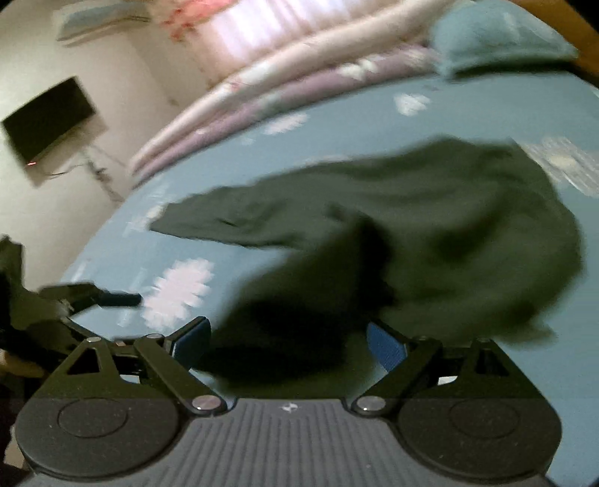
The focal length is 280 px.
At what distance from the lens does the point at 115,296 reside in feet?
0.916

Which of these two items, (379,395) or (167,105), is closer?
(379,395)

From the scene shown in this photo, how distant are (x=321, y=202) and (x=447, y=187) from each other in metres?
0.173

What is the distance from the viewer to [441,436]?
42 millimetres

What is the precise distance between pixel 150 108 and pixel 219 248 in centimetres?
254.2

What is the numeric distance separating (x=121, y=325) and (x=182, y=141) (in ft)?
3.358

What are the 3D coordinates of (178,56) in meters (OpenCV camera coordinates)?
(-1.158, -1.987, 2.041)

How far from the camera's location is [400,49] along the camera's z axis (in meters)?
0.634

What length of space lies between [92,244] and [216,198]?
910mm

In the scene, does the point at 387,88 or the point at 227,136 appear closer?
the point at 387,88

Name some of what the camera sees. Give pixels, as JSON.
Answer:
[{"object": "blurred trousers", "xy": [430, 232]}, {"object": "wall-mounted screen", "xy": [48, 120]}]

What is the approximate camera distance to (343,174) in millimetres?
411

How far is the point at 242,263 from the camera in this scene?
15.21 inches

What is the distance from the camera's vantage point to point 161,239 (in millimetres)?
609

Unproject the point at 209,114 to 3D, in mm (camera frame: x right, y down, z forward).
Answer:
(-361, -601, 1018)

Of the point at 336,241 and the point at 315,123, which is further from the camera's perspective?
the point at 315,123

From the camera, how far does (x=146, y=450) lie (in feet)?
0.125

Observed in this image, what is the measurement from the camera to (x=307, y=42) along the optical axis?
72.3 cm
